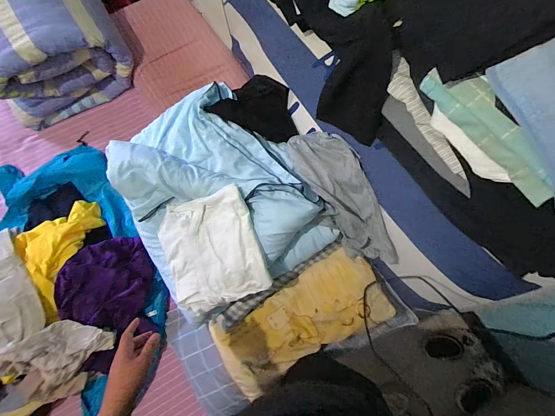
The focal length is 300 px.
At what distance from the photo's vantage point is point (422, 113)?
0.536 metres

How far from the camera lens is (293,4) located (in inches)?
25.21

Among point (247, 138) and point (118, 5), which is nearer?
point (247, 138)

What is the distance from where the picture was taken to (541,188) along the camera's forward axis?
407mm

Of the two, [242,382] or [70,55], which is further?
[70,55]

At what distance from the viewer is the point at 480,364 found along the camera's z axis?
1149 millimetres

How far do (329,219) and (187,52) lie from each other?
79.7 centimetres

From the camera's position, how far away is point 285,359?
741mm

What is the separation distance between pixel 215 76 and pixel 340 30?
0.555 m

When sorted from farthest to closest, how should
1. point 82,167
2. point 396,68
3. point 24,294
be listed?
point 82,167
point 24,294
point 396,68

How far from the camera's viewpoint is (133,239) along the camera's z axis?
926 millimetres

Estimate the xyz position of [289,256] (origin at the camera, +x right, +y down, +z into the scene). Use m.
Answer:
(0.028, 0.113, 0.717)

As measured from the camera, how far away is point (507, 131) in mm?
410

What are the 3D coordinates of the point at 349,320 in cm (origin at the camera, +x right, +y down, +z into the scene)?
(17.5, 27.0, 73.6)

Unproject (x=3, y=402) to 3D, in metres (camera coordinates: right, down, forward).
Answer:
(-0.648, 0.459, 0.750)

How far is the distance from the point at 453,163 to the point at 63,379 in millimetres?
997

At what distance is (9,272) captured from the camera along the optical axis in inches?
29.40

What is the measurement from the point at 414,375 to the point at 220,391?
851mm

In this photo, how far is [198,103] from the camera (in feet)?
2.521

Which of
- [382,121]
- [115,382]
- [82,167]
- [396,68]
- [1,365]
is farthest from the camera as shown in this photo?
[82,167]

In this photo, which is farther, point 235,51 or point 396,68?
point 235,51

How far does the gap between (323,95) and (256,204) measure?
0.292 meters

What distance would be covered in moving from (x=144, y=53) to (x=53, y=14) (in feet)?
0.852
